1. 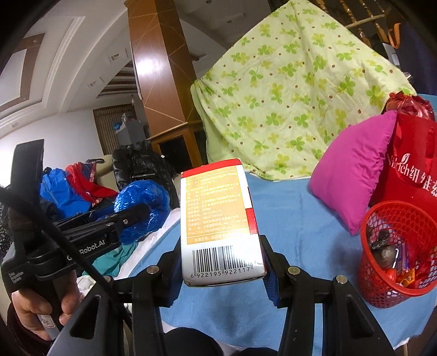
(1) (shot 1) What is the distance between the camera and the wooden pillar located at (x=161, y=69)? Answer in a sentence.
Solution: It's roughly 972 mm from the lens.
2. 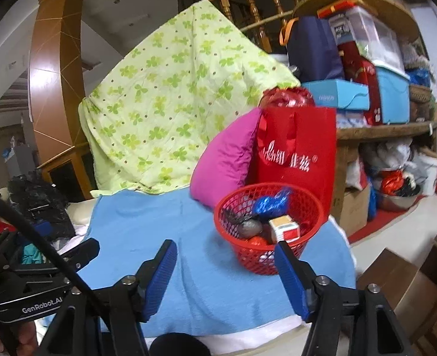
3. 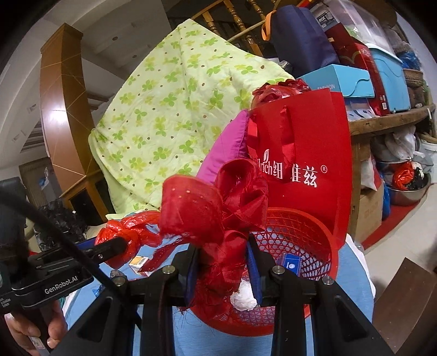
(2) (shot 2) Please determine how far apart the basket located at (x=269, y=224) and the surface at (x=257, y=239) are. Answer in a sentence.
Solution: I'd say 51 mm.
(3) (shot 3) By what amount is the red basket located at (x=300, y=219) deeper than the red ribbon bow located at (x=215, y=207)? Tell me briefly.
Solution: By about 173 mm.
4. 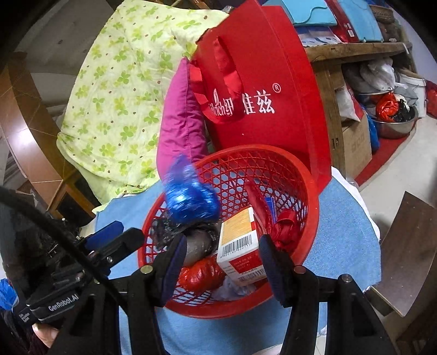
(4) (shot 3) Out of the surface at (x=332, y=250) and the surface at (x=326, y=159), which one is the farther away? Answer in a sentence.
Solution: It's the surface at (x=326, y=159).
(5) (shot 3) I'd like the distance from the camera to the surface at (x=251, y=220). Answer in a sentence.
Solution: The surface at (x=251, y=220) sits about 112 mm away.
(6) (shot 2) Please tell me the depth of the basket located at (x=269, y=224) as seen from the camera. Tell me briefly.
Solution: Approximately 399 mm.
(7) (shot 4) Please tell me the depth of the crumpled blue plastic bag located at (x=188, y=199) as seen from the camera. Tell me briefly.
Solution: About 210 mm from the camera.
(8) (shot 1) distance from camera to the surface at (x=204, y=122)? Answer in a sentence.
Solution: It's about 1224 mm away.
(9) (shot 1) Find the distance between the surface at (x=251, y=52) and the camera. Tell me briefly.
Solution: Somewhere near 893 mm.
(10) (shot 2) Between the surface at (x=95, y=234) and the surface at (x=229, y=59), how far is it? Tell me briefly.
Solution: Somewhere around 1109 mm.
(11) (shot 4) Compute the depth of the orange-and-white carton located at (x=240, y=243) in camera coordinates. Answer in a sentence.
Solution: I'd say 158 mm.
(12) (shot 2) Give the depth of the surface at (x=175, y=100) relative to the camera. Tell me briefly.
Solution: Approximately 1202 mm.
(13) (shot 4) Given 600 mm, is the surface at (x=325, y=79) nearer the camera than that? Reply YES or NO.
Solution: YES
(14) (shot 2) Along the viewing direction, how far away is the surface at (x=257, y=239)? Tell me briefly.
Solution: Roughly 367 mm from the viewpoint.
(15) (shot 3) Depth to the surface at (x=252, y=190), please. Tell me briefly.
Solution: 116 mm from the camera.
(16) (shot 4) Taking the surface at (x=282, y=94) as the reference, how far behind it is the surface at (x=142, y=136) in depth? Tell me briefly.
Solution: 784 mm farther.
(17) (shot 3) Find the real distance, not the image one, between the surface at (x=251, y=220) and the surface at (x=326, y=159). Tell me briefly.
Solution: Best guess: 209 mm.
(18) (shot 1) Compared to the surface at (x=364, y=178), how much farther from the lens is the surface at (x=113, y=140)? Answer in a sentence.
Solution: I'd say 3421 mm.
